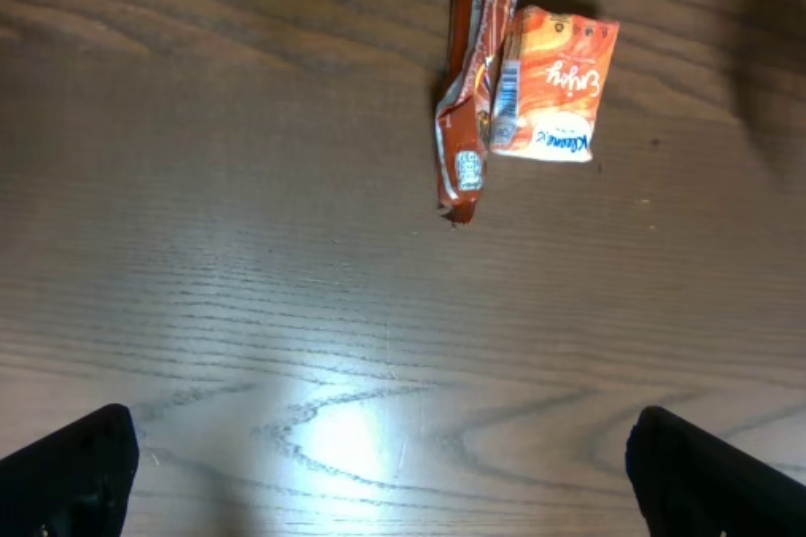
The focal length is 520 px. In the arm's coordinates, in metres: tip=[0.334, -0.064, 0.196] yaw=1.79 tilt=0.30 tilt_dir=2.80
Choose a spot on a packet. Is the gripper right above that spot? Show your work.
Packet: pixel (558, 50)
Where the gripper would land: (321, 239)
Error right in the image ≈ 0.118 m
Error up in the image ≈ 0.100 m
Image right, in the arm's axes = (cos(yaw), sin(yaw)) = (cos(1.79), sin(1.79)) = (-0.217, 0.976)
Image up, in the arm's axes = (-sin(yaw), cos(yaw)) = (-0.976, -0.217)
Move = error right × image right + error up × image up = 0.118 × (-0.217, 0.976) + 0.100 × (-0.976, -0.217) = (-0.123, 0.093) m
New position = tip + move = (0.334, -0.064) + (-0.123, 0.093) = (0.211, 0.029) m
Distance to move = √((-0.123)² + 0.093²) = 0.154 m
Lined up (within 0.02 m)? 0.154 ≥ 0.02, so no
